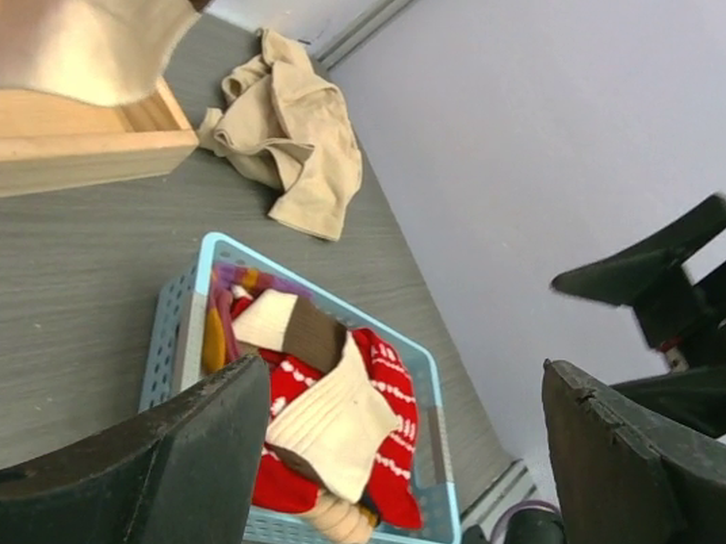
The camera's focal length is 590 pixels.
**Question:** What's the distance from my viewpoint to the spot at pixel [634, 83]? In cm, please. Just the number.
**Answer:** 76.2

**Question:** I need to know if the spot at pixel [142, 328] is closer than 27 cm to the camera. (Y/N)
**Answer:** N.

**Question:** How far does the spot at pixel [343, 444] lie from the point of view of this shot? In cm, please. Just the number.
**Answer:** 42.9

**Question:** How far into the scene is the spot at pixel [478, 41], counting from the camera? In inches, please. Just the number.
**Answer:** 34.5

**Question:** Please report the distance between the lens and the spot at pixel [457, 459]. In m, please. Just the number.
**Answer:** 0.737

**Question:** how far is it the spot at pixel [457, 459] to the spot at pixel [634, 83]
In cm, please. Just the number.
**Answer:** 55.1

